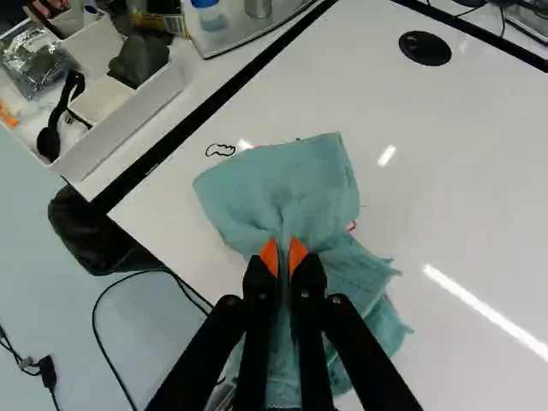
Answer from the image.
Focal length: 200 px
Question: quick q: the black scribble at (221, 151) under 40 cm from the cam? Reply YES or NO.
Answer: YES

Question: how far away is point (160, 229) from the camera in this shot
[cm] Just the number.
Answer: 23.0

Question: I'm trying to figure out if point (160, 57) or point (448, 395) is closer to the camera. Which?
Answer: point (448, 395)

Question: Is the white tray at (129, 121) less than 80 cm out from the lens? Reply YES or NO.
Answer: YES

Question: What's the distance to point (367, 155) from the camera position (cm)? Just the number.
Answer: 26.6

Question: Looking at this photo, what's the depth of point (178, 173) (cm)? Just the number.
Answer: 25.3

